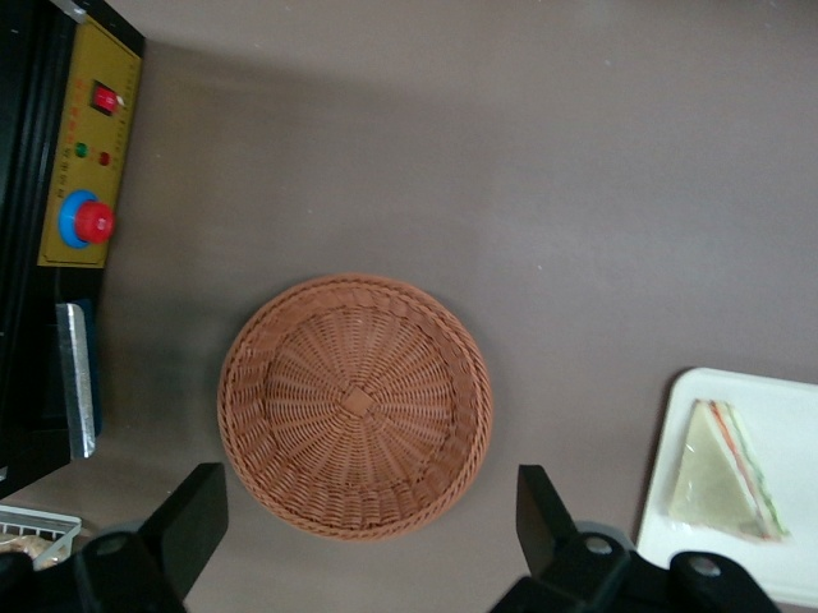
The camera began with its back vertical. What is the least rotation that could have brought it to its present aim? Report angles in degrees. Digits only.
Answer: 85
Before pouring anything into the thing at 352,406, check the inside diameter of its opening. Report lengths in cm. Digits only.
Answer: 27.0
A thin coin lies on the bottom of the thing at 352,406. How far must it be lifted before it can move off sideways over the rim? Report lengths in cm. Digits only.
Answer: 4.1
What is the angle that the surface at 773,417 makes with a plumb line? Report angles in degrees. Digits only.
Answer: 89
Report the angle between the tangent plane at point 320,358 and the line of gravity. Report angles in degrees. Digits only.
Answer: 84
